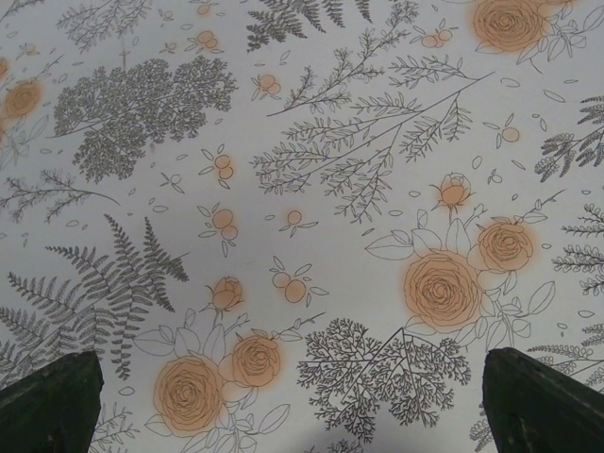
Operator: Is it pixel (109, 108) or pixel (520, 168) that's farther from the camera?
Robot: Pixel (109, 108) is deeper.
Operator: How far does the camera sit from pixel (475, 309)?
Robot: It's roughly 21.4 cm from the lens.
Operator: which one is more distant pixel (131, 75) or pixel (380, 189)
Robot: Probably pixel (131, 75).
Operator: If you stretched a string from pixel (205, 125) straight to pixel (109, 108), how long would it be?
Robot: Best guess: 7.2 cm.
